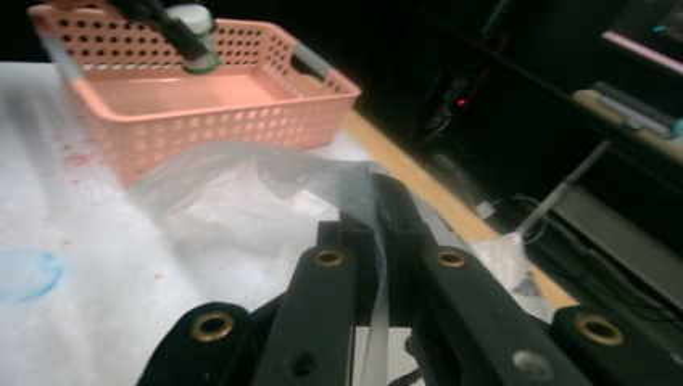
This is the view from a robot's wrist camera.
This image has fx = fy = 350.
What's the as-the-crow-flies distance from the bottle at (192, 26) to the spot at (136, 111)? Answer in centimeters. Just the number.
13.4
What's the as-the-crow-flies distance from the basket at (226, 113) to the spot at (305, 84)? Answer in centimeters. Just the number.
20.3
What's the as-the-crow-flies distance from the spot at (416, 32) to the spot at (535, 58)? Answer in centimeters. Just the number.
71.9
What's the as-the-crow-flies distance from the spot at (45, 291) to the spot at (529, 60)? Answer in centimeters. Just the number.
203.2
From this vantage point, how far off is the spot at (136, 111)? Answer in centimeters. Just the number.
40.0
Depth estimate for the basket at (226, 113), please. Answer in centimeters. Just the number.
32.1
